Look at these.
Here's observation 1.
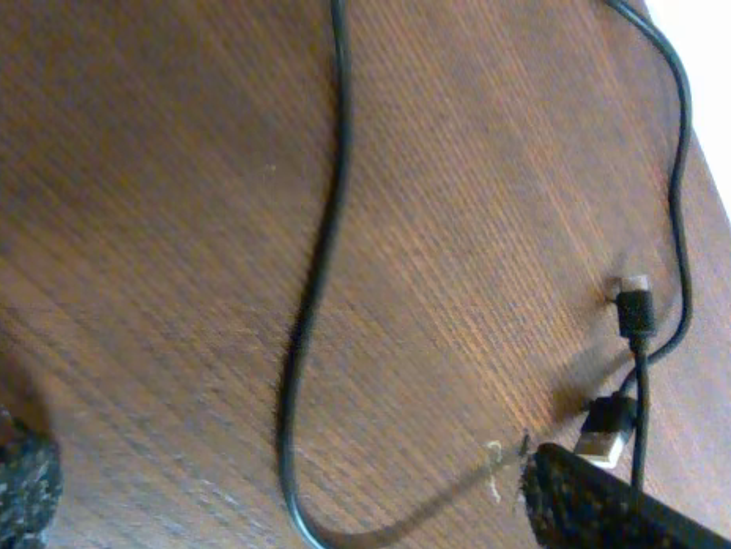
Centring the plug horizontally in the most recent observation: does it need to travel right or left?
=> Left.
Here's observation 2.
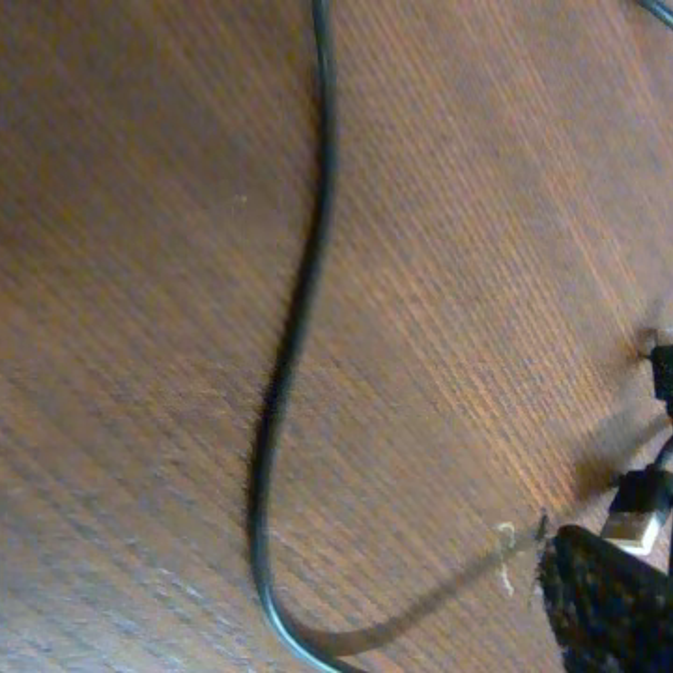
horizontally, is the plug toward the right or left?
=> Right.
